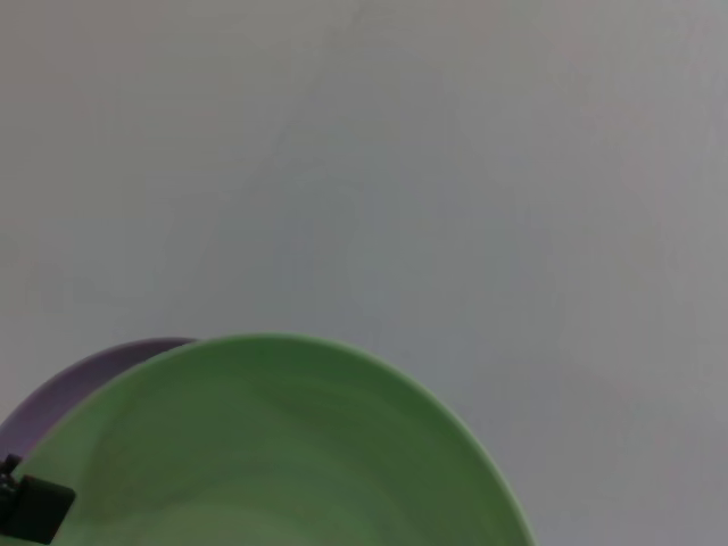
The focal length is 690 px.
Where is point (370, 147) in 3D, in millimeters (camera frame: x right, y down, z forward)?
(-1, -115, 619)

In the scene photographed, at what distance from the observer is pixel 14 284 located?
595 mm

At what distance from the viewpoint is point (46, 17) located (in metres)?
0.67

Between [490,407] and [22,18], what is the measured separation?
0.57m

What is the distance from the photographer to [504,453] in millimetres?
528

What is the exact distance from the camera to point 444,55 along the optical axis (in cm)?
63.5

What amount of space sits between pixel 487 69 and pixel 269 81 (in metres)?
0.20

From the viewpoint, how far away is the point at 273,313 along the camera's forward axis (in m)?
0.58

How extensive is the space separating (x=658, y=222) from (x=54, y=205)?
0.52 m

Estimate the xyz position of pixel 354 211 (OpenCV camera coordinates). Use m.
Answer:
(-0.015, -0.056, 0.602)

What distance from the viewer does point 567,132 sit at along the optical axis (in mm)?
598

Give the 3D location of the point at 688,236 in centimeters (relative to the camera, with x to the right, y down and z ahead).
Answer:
(25.4, -3.1, 55.8)

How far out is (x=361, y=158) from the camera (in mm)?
616

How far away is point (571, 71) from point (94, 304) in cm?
46.0

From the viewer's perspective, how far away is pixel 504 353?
1.803ft

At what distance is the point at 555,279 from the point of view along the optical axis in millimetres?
562

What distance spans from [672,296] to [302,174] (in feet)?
1.07

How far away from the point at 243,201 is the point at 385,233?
13.1cm
